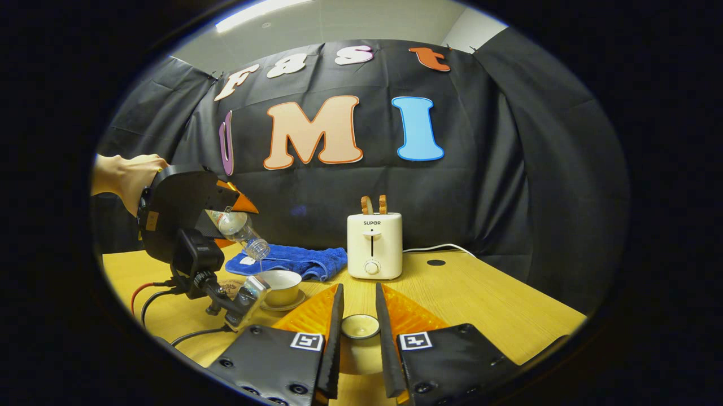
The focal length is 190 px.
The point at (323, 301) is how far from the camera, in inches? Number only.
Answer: 4.3
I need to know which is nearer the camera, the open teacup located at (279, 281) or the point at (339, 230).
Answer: open teacup located at (279, 281)
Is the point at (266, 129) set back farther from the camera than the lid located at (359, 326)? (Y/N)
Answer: Y
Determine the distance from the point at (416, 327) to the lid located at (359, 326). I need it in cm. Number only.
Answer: 4.0
